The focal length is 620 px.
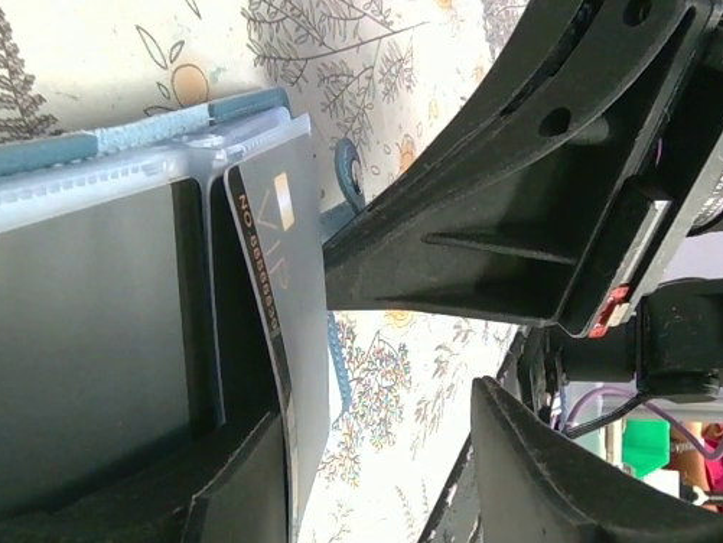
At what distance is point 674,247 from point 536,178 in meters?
0.049

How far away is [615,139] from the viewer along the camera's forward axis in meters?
0.170

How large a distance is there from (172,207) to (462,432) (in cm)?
25.8

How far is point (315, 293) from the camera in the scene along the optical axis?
0.145 metres

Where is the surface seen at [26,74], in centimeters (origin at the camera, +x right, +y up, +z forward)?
(-6.0, 3.5, 11.7)

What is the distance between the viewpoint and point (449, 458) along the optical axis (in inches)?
11.91

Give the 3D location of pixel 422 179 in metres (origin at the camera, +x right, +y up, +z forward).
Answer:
(0.017, 0.025, 0.175)

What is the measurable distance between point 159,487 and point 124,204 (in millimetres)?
39

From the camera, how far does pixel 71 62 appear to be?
0.126m

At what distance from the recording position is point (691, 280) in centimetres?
43.4

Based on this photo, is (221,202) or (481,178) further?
(481,178)

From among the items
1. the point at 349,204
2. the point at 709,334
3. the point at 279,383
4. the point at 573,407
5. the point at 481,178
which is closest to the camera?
the point at 279,383

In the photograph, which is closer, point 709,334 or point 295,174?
point 295,174

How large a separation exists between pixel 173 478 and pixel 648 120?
0.478 feet

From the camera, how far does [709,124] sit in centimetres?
16.4

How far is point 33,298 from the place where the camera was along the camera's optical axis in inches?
3.01

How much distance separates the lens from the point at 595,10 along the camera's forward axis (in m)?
0.172

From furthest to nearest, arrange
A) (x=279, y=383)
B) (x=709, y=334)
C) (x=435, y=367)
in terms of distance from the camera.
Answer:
(x=709, y=334) → (x=435, y=367) → (x=279, y=383)

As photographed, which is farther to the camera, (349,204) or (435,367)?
(435,367)

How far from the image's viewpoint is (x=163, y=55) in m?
0.147

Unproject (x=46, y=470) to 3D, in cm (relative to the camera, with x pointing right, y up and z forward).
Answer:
(-4.0, -2.5, 7.9)

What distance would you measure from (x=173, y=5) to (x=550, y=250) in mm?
119

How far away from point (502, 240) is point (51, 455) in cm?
13.5
